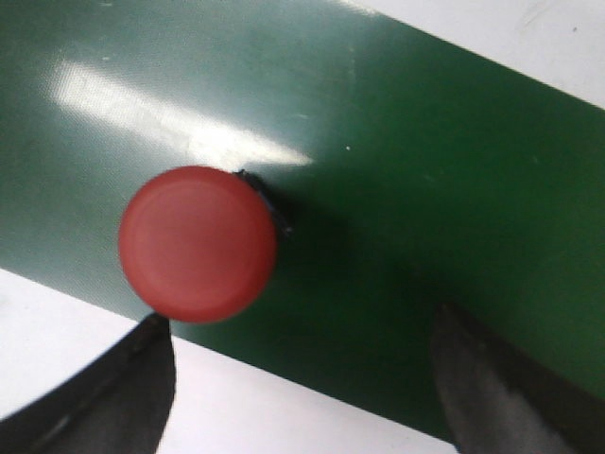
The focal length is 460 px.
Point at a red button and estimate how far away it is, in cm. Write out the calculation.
Location: (198, 231)
Opposite edges: (119, 244), (275, 244)
Size in the image = 275 − 119 = 156 px
Real size ≈ 3.4 cm
Depth = focal length × real size / size in the image = 460 × 3.4 / 156 = 10.0 cm
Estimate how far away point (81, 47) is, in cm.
18.0
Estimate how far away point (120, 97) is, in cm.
18.1
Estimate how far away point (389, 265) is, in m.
0.186
